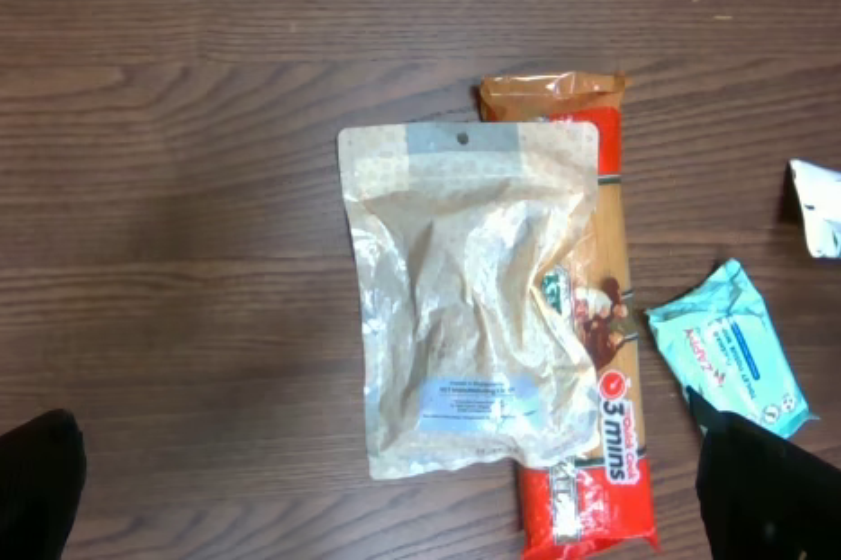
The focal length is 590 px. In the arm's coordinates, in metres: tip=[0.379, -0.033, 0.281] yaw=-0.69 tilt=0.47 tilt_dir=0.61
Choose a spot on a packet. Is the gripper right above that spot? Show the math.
Packet: at (470, 193)
Spot straight below the gripper: (322, 285)
Error right in the picture ≈ 0.087 m
Error up in the picture ≈ 0.059 m
Picture right, in the arm's axes = (cos(yaw), sin(yaw)) = (cos(-0.69), sin(-0.69)) = (0.771, -0.637)
Picture up, in the arm's axes = (-sin(yaw), cos(yaw)) = (0.637, 0.771)
Move = error right × picture right + error up × picture up = 0.087 × (0.771, -0.637) + 0.059 × (0.637, 0.771) = (0.105, -0.010) m
Target = tip + move = (0.379, -0.033) + (0.105, -0.010) = (0.484, -0.043) m
Distance to move = √(0.105² + (-0.010)²) = 0.105 m
Lined up (within 0.02 m)? 0.105 ≥ 0.02, so no
